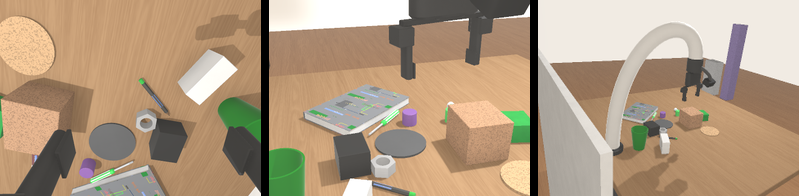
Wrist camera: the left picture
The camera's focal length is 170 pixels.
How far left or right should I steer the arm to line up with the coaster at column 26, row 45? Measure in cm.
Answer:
left by 18.5
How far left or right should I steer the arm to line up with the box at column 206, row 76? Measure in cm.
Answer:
right by 10.4
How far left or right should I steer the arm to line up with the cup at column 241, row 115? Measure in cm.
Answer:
right by 16.7
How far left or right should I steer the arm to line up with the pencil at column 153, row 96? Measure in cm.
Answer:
right by 3.5
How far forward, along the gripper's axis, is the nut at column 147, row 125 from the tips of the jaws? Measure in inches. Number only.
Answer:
8.4
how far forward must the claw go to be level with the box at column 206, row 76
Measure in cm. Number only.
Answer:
16.6
